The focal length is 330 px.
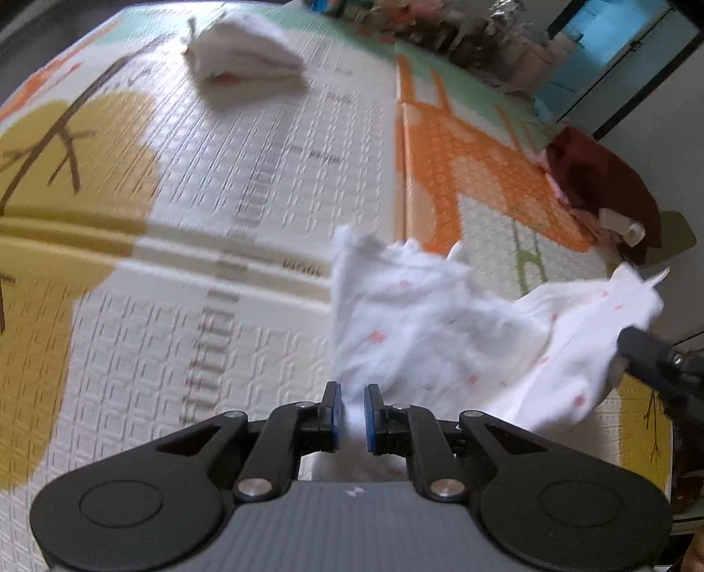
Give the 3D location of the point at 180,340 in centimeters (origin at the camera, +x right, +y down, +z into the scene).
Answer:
(-9.9, 1.6, 17.2)

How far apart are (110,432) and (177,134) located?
23.4cm

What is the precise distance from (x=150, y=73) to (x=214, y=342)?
1.075 feet

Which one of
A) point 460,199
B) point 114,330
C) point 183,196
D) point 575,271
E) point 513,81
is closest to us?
point 114,330

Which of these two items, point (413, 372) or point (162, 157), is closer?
point (413, 372)

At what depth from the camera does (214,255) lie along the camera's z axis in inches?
7.77

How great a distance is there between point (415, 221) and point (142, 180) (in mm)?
224

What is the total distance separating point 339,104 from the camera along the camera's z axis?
0.301 metres

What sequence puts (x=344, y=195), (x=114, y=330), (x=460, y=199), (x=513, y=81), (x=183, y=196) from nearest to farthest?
(x=114, y=330) < (x=183, y=196) < (x=344, y=195) < (x=460, y=199) < (x=513, y=81)

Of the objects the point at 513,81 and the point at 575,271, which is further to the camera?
the point at 513,81

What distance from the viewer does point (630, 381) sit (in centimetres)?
32.8

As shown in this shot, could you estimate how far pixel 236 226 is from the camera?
0.210 m

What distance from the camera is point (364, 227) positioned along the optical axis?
24.7cm

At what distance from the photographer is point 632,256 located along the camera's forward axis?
0.453 metres

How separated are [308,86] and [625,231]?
512 mm

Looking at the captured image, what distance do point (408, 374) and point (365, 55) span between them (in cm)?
49.0

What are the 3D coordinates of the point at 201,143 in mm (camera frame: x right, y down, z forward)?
(-124, -139, 226)

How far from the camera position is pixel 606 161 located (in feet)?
1.206

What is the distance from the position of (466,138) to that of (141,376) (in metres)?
0.431

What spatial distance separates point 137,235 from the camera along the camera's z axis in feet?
0.600

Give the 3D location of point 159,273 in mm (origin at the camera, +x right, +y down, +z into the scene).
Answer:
(-121, -24, 180)

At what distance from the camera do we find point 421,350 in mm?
182
